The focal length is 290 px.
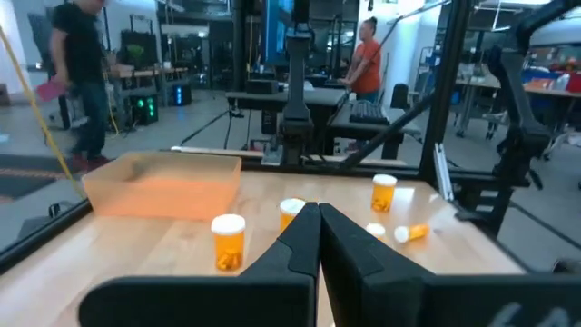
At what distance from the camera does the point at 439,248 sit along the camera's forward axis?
0.484 metres

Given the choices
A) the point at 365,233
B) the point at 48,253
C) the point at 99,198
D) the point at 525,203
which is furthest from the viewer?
the point at 525,203

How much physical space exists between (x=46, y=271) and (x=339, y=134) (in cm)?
93.6

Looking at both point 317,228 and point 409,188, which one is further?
point 409,188

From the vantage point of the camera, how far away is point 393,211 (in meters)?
0.605

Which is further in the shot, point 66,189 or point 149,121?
point 149,121

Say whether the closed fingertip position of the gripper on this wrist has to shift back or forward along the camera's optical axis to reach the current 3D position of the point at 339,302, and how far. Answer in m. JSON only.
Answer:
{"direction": "back", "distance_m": 0.032}

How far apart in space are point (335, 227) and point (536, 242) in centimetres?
269.2

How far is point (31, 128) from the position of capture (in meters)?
3.977

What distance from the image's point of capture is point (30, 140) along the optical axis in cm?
354.4

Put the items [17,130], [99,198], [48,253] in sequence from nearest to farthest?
[48,253] → [99,198] → [17,130]

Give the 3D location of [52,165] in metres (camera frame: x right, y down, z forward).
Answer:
(-2.387, -0.005, 2.881)

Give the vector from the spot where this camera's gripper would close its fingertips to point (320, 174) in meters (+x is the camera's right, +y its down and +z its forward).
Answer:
(0.063, 0.003, 0.666)

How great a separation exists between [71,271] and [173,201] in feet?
0.557

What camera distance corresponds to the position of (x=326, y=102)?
3.663 feet

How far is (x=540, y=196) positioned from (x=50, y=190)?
4.439m

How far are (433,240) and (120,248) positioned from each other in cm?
50.5

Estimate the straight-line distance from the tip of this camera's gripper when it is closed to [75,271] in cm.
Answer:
41.8

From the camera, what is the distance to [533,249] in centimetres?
200.4

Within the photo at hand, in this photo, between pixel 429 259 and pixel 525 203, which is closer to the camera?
pixel 429 259

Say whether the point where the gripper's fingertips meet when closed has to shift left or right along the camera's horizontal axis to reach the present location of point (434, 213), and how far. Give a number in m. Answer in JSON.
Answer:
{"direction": "right", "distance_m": 0.281}

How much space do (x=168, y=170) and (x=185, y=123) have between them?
4467mm

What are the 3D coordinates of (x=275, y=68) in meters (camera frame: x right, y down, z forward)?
(-0.073, -0.408, 1.228)

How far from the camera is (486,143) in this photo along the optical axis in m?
4.359

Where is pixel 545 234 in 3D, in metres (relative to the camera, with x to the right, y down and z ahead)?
(1.904, 0.517, 2.196)

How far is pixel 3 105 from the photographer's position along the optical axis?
4.686 meters

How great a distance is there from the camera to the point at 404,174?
780mm
